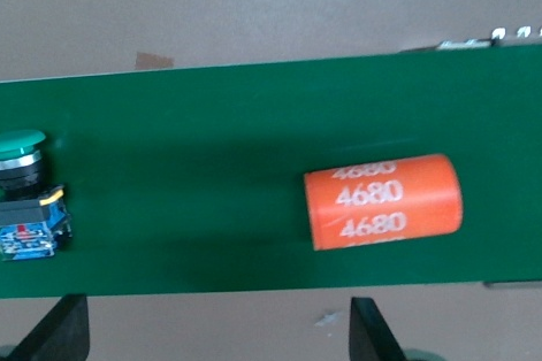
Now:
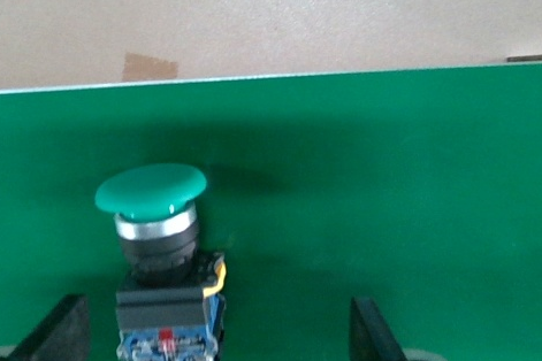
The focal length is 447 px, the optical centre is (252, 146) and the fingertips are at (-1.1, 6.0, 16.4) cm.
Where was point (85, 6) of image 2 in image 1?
[108, 20]
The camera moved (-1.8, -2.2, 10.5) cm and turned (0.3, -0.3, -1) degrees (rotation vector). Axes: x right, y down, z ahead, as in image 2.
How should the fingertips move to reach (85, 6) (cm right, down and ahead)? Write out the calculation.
In image 1: (108, 20)
Lens distortion: small
Without the rotation = (108, 20) rotated by (-0.3, 0.3, 1) degrees = (113, 20)
Parallax in x = 113 - 85 = 28 px
Pixels from centre = 113 - 252 = -139 px
Depth = (focal length * move right - pixels from centre * move ahead) / parallax = (447 * (-1.8) - (-139) * 10.5) / 28 = (-804.6 - (-1459.5)) / 28 = 654.9 / 28 = 23.4 cm
Right of the camera = (x - centre x) * depth / focal length = (85 - 252) * 23.4 / 447 = -8.7 cm
Down from the camera = (y - centre y) * depth / focal length = (6 - 146) * 23.4 / 447 = -7.3 cm
From the fingertips = (right, down, depth) - fingertips = (-8.7, -7.3, 23.4) - (-1.1, 6.0, 16.4) = (-7.6, -13.3, 7.0) cm
If I closed now, would that point be between the fingertips? no
